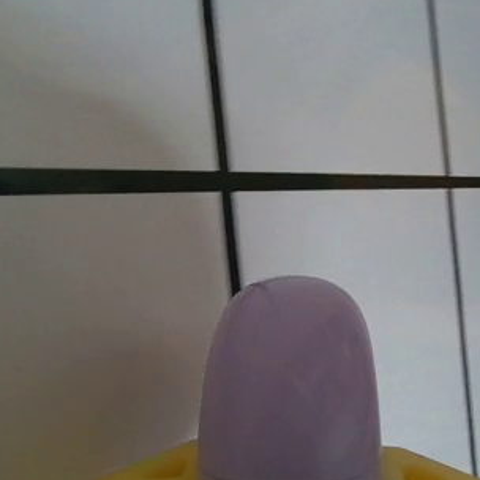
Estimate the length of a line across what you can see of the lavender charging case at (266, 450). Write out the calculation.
Physical size ≈ 1.9 cm
Endpoints: (199, 450), (381, 450)
Size in pixels = 381 − 199 = 182 px
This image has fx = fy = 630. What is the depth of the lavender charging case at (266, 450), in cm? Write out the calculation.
Distance = focal length × physical size ÷ size in pixels = 630 × 1.9 ÷ 182 = 6.6 cm
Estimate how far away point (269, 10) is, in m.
0.136
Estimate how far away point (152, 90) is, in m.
0.110
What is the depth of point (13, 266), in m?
0.089
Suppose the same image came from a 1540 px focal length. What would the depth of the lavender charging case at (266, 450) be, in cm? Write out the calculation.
Distance = focal length × physical size ÷ size in pixels = 1540 × 1.9 ÷ 182 = 16.1 cm
